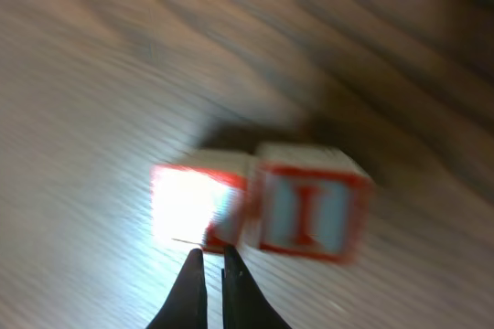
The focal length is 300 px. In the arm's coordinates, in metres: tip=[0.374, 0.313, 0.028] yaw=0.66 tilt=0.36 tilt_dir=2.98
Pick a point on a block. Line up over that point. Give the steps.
Block: pixel (312, 185)
Where the gripper would land: (224, 232)
Offset right in the picture ≈ 0.031 m
Offset up in the picture ≈ 0.029 m
Picture right, in the arm's axes = (cos(yaw), sin(yaw)) = (cos(0.66), sin(0.66)) = (0.790, 0.613)
Picture up, in the arm's axes = (-sin(yaw), cos(yaw)) = (-0.613, 0.790)
Move = offset right × picture right + offset up × picture up = 0.031 × (0.790, 0.613) + 0.029 × (-0.613, 0.790) = (0.007, 0.042) m
Target = tip + move = (0.374, 0.313) + (0.007, 0.042) = (0.381, 0.355) m
Length of the move = √(0.007² + 0.042²) = 0.043 m
Already lined up (within 0.02 m)? 0.043 ≥ 0.02, so no
